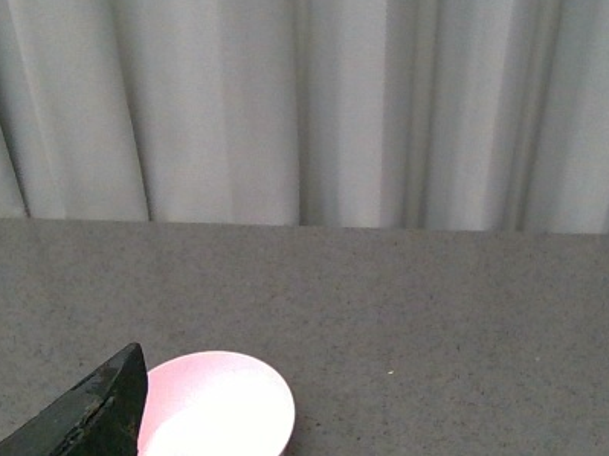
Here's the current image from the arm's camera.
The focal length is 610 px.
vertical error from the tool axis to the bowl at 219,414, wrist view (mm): down by 290
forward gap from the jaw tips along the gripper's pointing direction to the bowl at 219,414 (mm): 252
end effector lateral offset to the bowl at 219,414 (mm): left by 96
